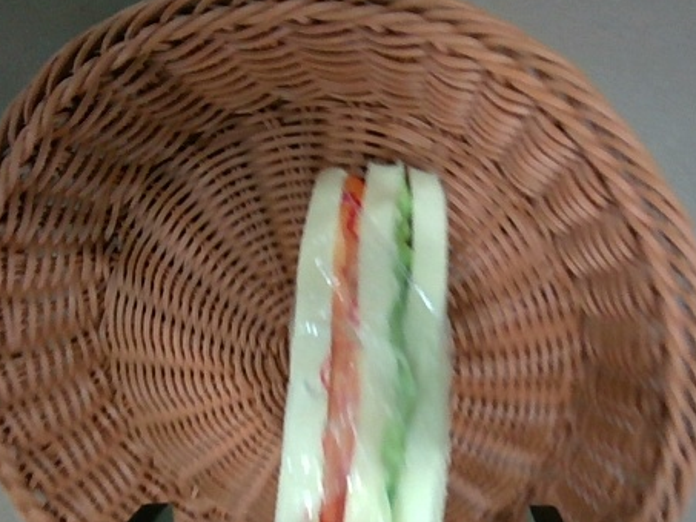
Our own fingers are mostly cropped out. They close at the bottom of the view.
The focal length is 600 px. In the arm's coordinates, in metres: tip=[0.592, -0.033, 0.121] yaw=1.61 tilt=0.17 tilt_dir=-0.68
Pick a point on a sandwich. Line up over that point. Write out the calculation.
Sandwich: pixel (364, 407)
Spot straight below the gripper: (357, 504)
Error right in the picture ≈ 0.000 m
Error up in the picture ≈ 0.021 m
Picture right, in the arm's axes = (cos(yaw), sin(yaw)) = (cos(1.61), sin(1.61)) = (-0.039, 0.999)
Picture up, in the arm's axes = (-sin(yaw), cos(yaw)) = (-0.999, -0.039)
Move = error right * picture right + error up * picture up = 0.000 * (-0.039, 0.999) + 0.021 * (-0.999, -0.039) = (-0.021, -0.001) m
New position = tip + move = (0.592, -0.033) + (-0.021, -0.001) = (0.571, -0.034) m
Length of the move = sqrt((-0.021)^2 + (-0.001)^2) = 0.021 m
Lined up already (within 0.02 m)? 0.021 >= 0.02, so no
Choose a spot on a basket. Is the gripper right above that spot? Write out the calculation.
Basket: pixel (105, 254)
Spot straight below the gripper: (357, 504)
Error right in the picture ≈ -0.131 m
Error up in the picture ≈ 0.051 m
Picture right, in the arm's axes = (cos(yaw), sin(yaw)) = (cos(1.61), sin(1.61)) = (-0.039, 0.999)
Picture up, in the arm's axes = (-sin(yaw), cos(yaw)) = (-0.999, -0.039)
Move = error right * picture right + error up * picture up = -0.131 * (-0.039, 0.999) + 0.051 * (-0.999, -0.039) = (-0.046, -0.133) m
New position = tip + move = (0.592, -0.033) + (-0.046, -0.133) = (0.546, -0.166) m
Length of the move = sqrt((-0.046)^2 + (-0.133)^2) = 0.141 m
Lined up (within 0.02 m)? 0.141 >= 0.02, so no
